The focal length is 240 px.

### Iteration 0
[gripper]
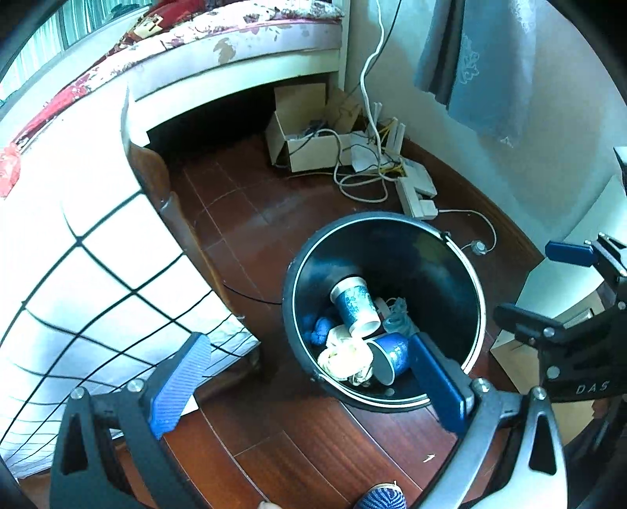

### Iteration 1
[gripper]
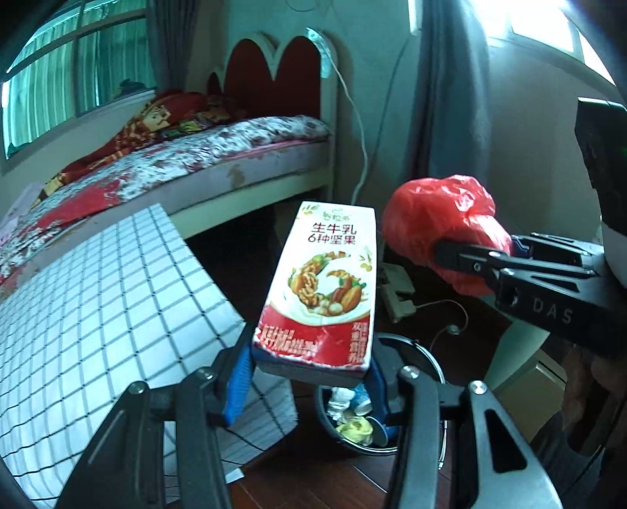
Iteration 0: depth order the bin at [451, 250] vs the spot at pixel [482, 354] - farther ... spot at pixel [482, 354]
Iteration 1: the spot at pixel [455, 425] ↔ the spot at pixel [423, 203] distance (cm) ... 12.4
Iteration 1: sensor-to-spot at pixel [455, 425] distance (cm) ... 5.9
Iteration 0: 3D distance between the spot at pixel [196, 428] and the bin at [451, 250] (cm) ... 53.6
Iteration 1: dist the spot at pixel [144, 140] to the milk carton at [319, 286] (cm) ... 150.0
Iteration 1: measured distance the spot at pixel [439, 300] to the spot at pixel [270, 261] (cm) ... 69.2
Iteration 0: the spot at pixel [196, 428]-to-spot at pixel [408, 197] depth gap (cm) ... 21.0
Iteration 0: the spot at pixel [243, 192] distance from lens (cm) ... 67.2
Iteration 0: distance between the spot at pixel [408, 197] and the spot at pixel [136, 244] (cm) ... 62.2
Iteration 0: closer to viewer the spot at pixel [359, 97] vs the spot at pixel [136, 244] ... spot at pixel [136, 244]
